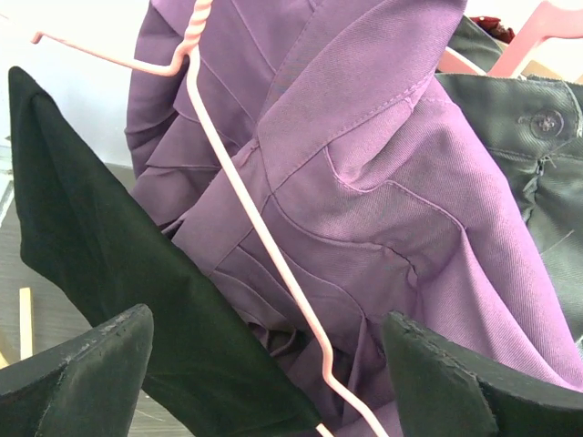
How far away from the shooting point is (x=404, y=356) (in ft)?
0.328

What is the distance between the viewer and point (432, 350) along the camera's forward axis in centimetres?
8.6

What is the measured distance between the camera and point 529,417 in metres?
0.060

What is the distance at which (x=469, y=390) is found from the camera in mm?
72

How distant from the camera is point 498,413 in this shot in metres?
0.066
